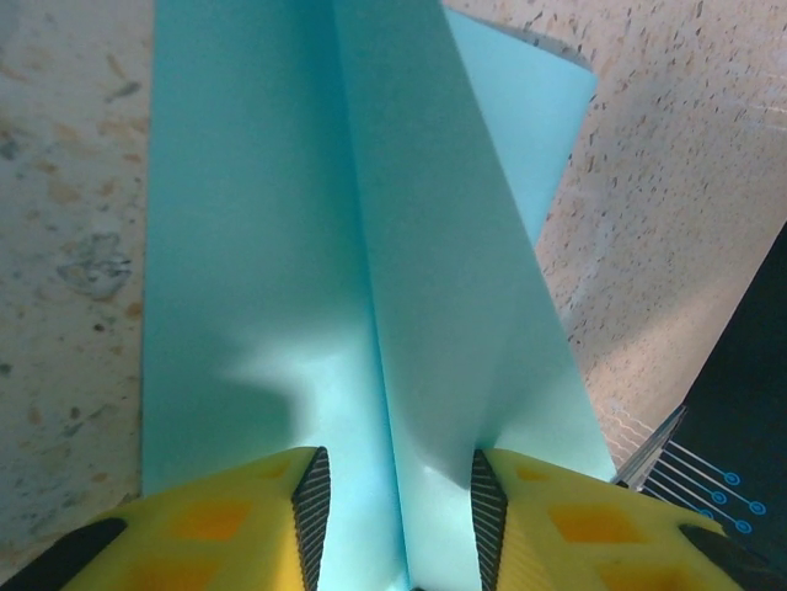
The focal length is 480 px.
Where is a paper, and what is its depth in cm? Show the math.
Location: (332, 159)
Edge pixels: (145, 295), (547, 295)
Apparent span = 547 - 145 = 402 px
Real span ≈ 6.5 cm
Distance from the camera = focal length × real span / apparent span = 480 × 6.5 / 402 = 7.8 cm
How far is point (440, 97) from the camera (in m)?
0.070
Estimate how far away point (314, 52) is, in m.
0.064
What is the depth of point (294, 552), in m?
0.067
